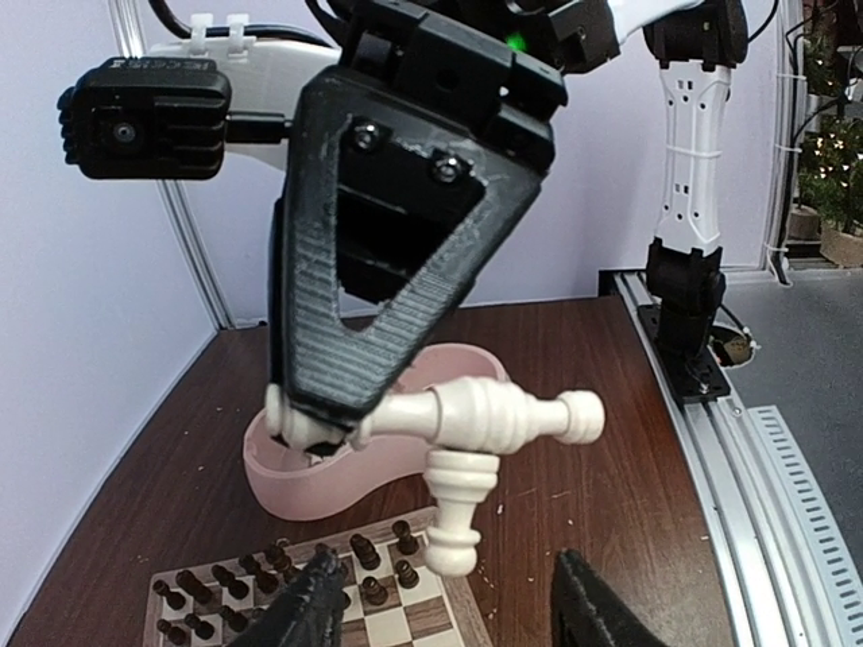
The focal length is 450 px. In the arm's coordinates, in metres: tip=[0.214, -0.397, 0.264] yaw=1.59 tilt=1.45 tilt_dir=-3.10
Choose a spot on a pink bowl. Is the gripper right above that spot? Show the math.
Pink bowl: at (294, 491)
Going straight down, the gripper lands at: (449, 571)
Gap right in the picture ≈ -0.186 m
Gap up in the picture ≈ 0.207 m
Picture right, in the arm's axes = (cos(yaw), sin(yaw)) = (cos(1.59), sin(1.59)) = (-0.019, 1.000)
Picture up, in the arm's axes = (-sin(yaw), cos(yaw)) = (-1.000, -0.019)
Move = gap right · picture right + gap up · picture up = -0.186 · (-0.019, 1.000) + 0.207 · (-1.000, -0.019) = (-0.203, -0.190) m
New position = tip + move = (0.214, -0.397) + (-0.203, -0.190) = (0.011, -0.587) m
Length of the move = √((-0.203)² + (-0.190)²) = 0.278 m
Lined up (within 0.02 m)? 0.278 ≥ 0.02, so no
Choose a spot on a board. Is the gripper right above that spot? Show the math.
Board: at (433, 613)
Going straight down, the gripper lands at: (449, 571)
Gap right in the picture ≈ -0.053 m
Gap up in the picture ≈ 0.088 m (measured in the arm's xy plane; from this camera angle, the point appears below the landing spot)
Picture right, in the arm's axes = (cos(yaw), sin(yaw)) = (cos(1.59), sin(1.59)) = (-0.019, 1.000)
Picture up, in the arm's axes = (-sin(yaw), cos(yaw)) = (-1.000, -0.019)
Move = gap right · picture right + gap up · picture up = -0.053 · (-0.019, 1.000) + 0.088 · (-1.000, -0.019) = (-0.087, -0.055) m
New position = tip + move = (0.214, -0.397) + (-0.087, -0.055) = (0.127, -0.452) m
Length of the move = √((-0.087)² + (-0.055)²) = 0.103 m
Lined up (within 0.02 m)? 0.103 ≥ 0.02, so no
